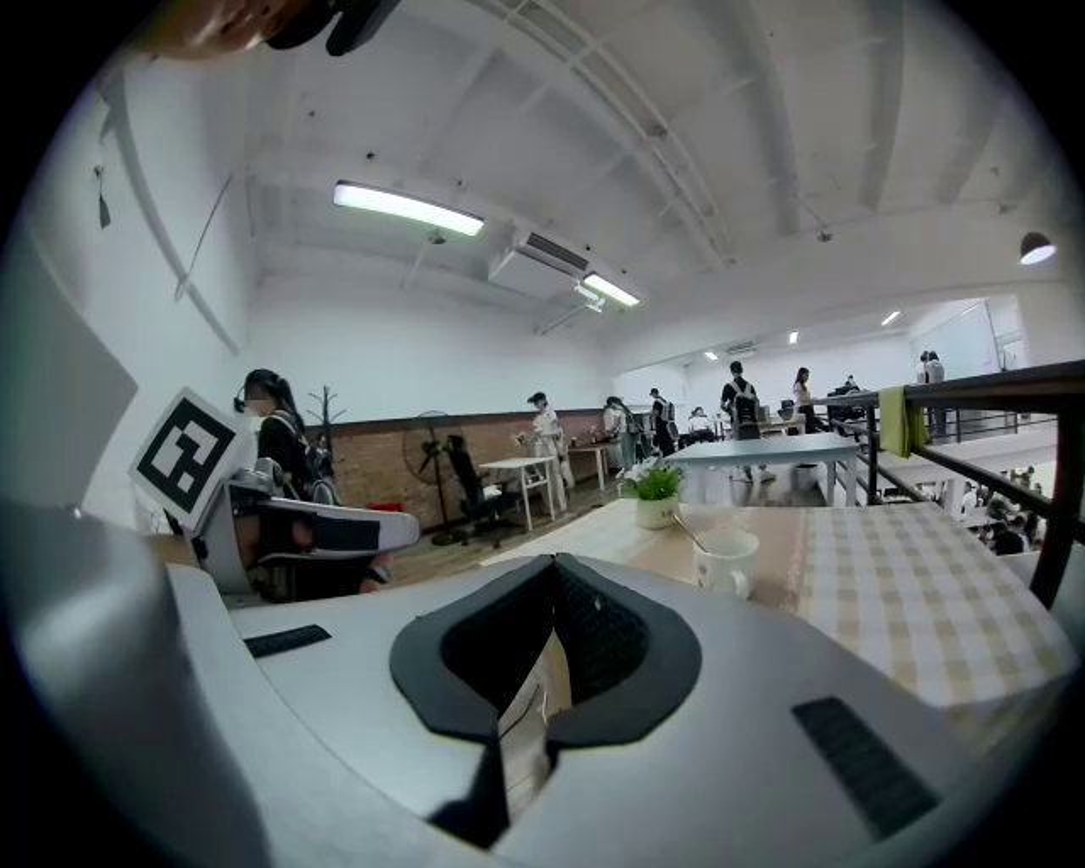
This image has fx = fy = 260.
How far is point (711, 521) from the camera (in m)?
0.591
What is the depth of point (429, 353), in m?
2.970
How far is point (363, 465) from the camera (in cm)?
244.9
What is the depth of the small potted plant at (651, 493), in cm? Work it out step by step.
True size ≈ 14.8 cm
Edges: (622, 489), (677, 497)
Size in the image = √((677 - 622)² + (497 - 489)²) = 56 px
Distance = focal length · true size / size in the image = 260 · 14.8 / 56 = 68.7 cm
